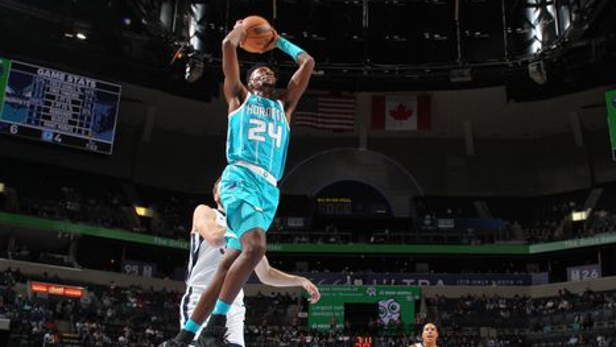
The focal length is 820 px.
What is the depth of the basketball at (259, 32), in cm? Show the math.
Edges: (259, 15), (259, 53)
Real span ~ 28.1 cm
Apparent span = 53 - 15 = 38 px
Distance from the camera = focal length * real span / apparent span = 820 * 28.1 / 38 = 606.4 cm
